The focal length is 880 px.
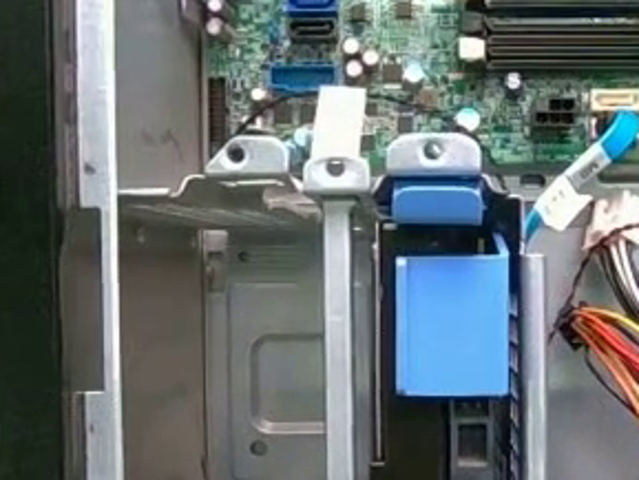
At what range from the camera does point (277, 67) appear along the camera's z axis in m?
0.303

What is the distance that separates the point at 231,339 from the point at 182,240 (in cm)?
5.0

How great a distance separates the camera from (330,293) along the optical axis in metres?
0.167

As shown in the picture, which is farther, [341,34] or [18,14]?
[341,34]

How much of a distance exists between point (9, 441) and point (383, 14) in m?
0.201

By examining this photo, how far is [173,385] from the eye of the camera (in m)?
0.278

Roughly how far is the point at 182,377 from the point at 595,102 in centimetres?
16.5

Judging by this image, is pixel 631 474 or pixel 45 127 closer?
pixel 45 127

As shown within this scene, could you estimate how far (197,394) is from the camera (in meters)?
0.308

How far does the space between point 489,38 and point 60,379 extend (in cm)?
19.5

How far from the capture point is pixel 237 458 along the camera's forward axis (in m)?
0.319

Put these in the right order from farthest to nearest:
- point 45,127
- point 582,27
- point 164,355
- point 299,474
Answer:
1. point 299,474
2. point 582,27
3. point 164,355
4. point 45,127

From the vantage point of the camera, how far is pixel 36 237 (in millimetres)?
154

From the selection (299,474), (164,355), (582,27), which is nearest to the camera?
(164,355)

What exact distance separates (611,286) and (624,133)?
0.058 metres

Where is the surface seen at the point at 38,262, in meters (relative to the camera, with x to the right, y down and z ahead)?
(-0.046, 0.004, 0.154)

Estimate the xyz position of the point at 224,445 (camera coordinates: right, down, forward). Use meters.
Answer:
(-0.034, 0.075, 0.320)

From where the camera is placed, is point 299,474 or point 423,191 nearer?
point 423,191

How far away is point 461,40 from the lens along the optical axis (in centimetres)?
29.0

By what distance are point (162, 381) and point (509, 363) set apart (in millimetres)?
131

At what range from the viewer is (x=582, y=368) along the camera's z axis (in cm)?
30.3

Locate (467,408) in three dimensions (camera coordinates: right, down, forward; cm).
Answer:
(2.8, 3.2, 16.4)

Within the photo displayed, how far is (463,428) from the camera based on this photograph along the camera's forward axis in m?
0.165
